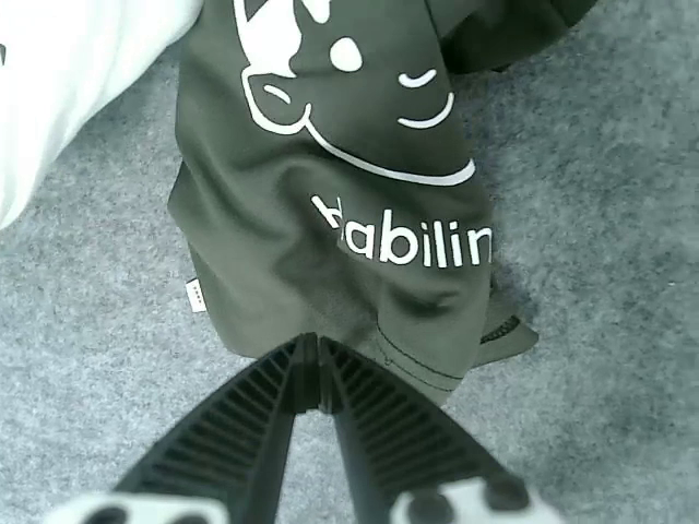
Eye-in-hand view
The point at [147, 85] and the point at [426, 83]: which one is nearer to the camera?
The point at [426, 83]
The point at [469, 62] and the point at [577, 392]: which one is nearer to the camera?
The point at [469, 62]
camera to the green shirt at [339, 187] distance pls
In cm, please.
15.6 centimetres
For this image, determine the depth of the point at [181, 67]. In cm, please.
16.0 centimetres
